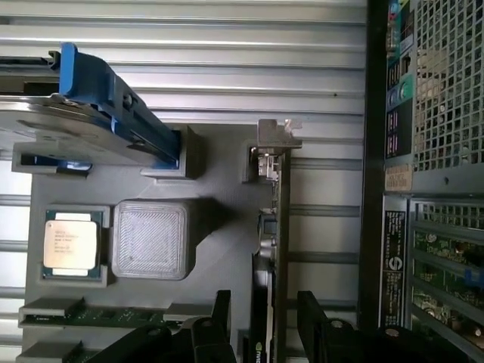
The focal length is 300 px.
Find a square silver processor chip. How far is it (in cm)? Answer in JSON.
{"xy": [71, 240], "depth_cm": 23.3}
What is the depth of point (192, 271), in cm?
24.5
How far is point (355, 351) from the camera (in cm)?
8.6
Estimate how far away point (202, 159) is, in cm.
24.9
